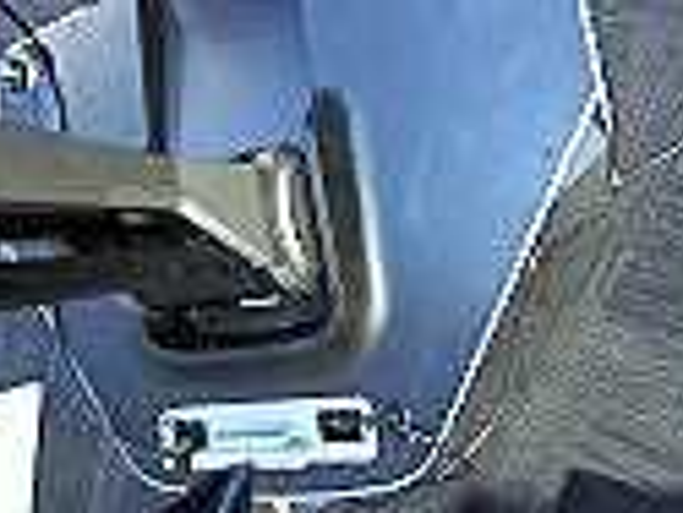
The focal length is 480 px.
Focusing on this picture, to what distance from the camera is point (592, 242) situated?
623 millimetres

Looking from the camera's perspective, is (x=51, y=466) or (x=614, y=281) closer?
(x=614, y=281)

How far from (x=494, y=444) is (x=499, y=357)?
0.13m

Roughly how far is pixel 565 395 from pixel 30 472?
0.92m

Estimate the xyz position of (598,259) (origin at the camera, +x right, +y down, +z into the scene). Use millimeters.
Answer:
(329, 4, 621)

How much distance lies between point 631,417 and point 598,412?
37 mm

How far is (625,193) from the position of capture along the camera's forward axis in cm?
61.1

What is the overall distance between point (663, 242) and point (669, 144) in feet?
0.40

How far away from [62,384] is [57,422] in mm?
85

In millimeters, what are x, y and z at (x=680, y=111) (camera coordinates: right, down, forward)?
(412, -176, 592)

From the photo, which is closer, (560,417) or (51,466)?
(560,417)

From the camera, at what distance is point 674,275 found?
597 mm

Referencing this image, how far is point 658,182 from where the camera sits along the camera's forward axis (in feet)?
1.96

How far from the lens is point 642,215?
1.985 ft

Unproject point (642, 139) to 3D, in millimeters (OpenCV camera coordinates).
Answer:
(374, -146, 606)

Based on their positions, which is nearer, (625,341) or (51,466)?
(625,341)

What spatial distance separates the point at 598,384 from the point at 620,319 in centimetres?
9.0

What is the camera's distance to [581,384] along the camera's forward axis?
0.64 m

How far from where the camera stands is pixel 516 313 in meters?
0.66

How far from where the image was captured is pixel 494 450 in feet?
2.22

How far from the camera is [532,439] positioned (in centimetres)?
66.0
